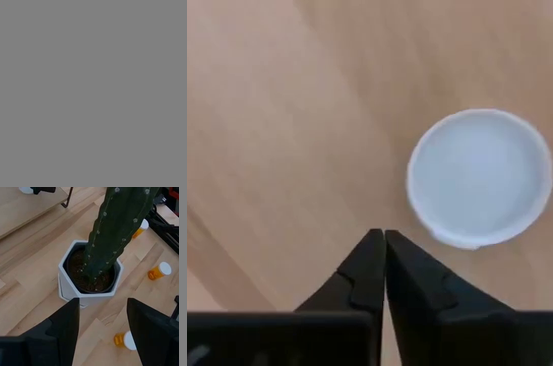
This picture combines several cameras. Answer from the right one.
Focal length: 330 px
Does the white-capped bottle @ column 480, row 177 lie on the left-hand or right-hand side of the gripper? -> right
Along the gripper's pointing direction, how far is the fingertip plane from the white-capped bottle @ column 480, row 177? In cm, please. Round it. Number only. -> 1
